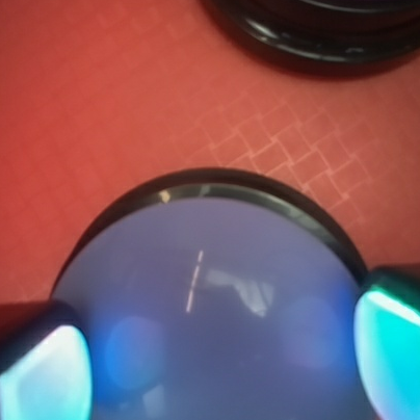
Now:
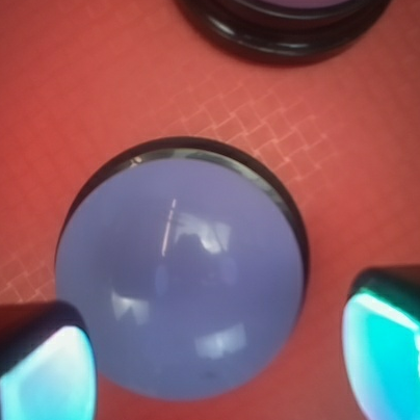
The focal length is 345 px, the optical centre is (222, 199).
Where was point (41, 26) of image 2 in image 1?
[45, 39]
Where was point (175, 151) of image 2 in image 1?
[202, 187]
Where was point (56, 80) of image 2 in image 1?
[60, 101]
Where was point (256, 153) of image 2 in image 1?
[305, 188]
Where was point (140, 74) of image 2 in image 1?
[160, 91]
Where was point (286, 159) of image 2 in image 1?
[344, 195]
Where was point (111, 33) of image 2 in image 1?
[126, 45]
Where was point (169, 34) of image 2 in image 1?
[196, 44]
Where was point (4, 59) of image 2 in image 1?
[2, 78]
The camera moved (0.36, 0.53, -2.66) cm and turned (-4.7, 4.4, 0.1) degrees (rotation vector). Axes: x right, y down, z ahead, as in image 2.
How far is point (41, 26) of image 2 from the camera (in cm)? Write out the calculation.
Same point in image 1: (45, 39)
Lens distortion: too large to triangulate
Estimated depth ≈ 12.2 cm
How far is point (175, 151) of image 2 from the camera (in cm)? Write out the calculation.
Same point in image 1: (202, 187)
Lens distortion: small
With the camera's turn undone = (202, 187) rotated by (4.7, -4.4, -0.1) degrees = (175, 158)
Shift in y = 158 - 151 = 7 px, too small to triangulate
Estimated depth ≈ 10.3 cm
